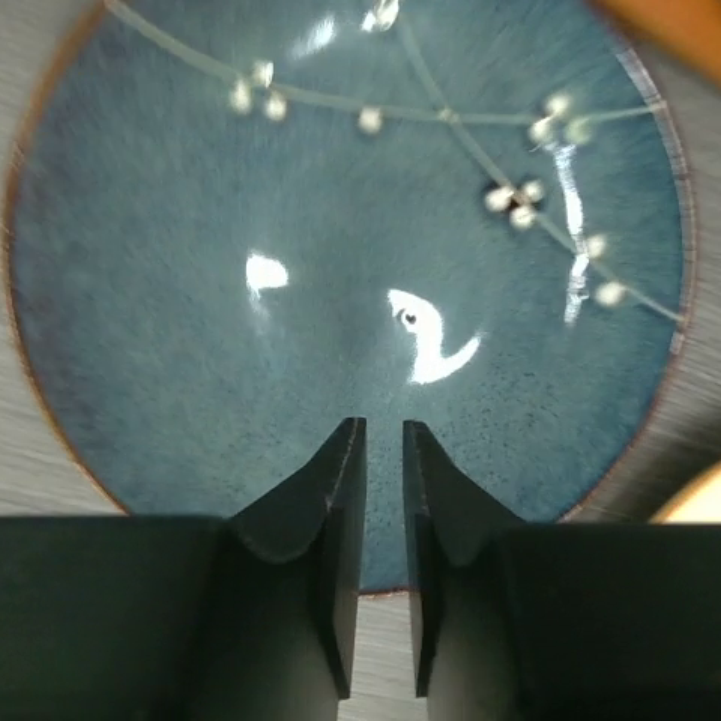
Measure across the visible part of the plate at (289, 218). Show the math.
True size ≈ 21.0 cm
Opposite edges: (9, 295), (688, 295)
Size in pixels = 688 - 9 = 679 px
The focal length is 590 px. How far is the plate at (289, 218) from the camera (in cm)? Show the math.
Depth = focal length · true size / size in pixels = 590 · 21.0 / 679 = 18.2 cm
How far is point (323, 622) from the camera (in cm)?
6.8
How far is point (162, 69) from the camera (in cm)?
17.7
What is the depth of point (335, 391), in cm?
20.6
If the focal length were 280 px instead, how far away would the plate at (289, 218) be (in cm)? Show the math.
Depth = focal length · true size / size in pixels = 280 · 21.0 / 679 = 8.7 cm
